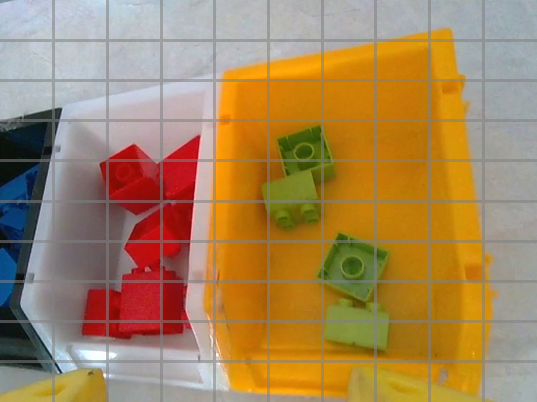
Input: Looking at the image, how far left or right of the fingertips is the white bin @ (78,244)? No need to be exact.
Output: 0.10 metres left
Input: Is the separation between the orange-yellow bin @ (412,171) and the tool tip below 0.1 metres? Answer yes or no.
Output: no
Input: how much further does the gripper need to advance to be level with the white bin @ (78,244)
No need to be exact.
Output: 0.18 metres
